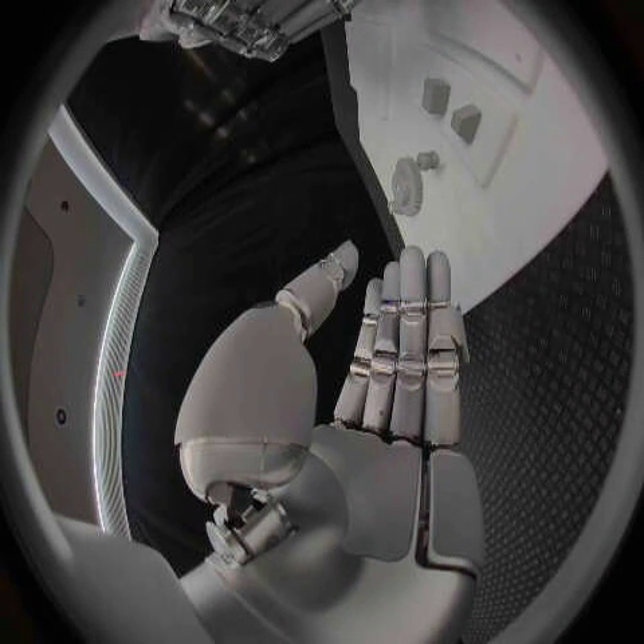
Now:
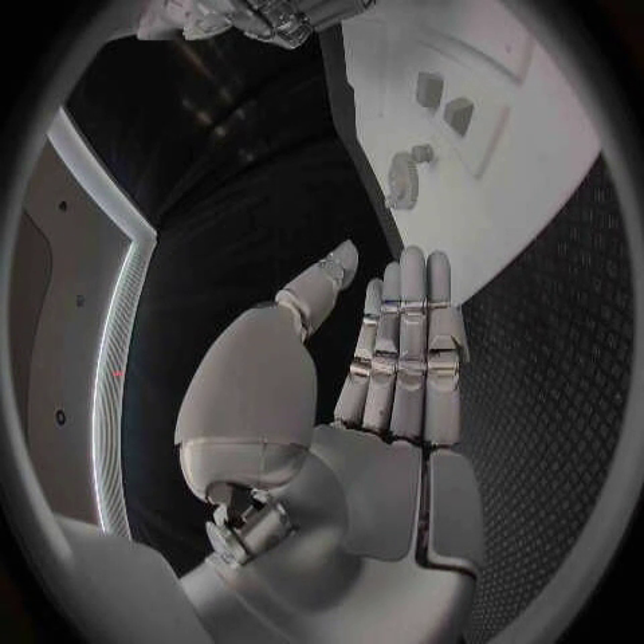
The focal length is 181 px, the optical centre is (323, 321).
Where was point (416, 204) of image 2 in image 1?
[420, 210]
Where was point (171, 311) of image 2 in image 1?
[172, 312]
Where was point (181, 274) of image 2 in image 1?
[183, 275]
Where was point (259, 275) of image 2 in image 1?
[261, 277]
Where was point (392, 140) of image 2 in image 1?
[396, 144]
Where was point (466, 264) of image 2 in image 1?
[470, 274]
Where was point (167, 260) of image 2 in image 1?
[168, 261]
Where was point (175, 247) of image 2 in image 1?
[176, 248]
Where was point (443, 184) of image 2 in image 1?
[448, 192]
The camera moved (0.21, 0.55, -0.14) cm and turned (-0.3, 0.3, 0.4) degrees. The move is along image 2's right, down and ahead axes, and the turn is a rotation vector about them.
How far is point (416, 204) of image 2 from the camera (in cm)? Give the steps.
Same point in image 1: (420, 210)
Lens distortion: too large to triangulate
Estimated depth ≈ 19.2 cm
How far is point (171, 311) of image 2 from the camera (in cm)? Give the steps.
Same point in image 1: (172, 312)
Lens distortion: too large to triangulate
Estimated depth ≈ 102.3 cm
